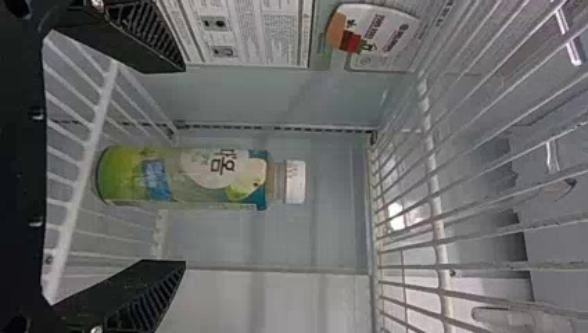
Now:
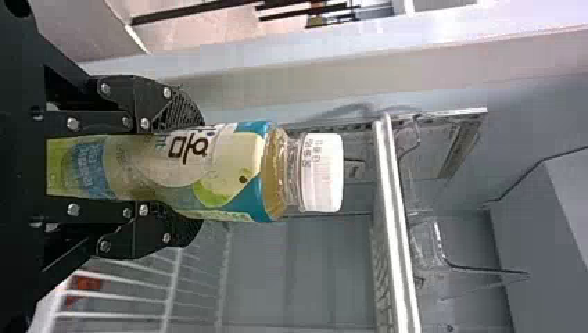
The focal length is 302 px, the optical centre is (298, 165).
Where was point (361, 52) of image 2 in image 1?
out of view
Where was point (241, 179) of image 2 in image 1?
moved
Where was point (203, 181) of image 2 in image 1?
moved
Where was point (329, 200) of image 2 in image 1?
moved
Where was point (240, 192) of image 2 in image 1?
moved
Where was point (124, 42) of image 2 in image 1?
out of view
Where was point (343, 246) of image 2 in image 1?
[330, 172]
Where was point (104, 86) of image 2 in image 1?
moved
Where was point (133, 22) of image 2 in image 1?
out of view
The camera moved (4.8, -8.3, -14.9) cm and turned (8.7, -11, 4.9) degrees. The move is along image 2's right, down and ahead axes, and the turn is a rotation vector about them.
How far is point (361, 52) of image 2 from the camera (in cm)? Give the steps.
Match in image 1: out of view, so can't triangulate
Depth ≈ 23.0 cm
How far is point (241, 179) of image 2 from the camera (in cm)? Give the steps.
Match in image 1: it moved, so can't triangulate
Depth ≈ 13.0 cm
